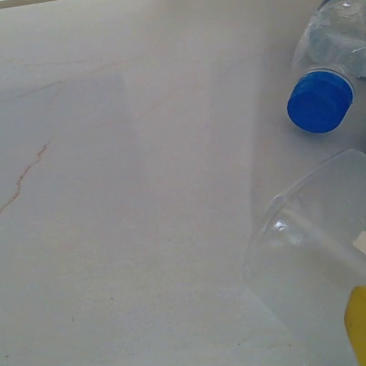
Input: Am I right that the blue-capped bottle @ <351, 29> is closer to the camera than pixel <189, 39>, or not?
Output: yes
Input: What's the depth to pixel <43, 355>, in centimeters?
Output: 14.6 cm
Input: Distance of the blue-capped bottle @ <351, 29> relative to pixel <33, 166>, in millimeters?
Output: 199 mm
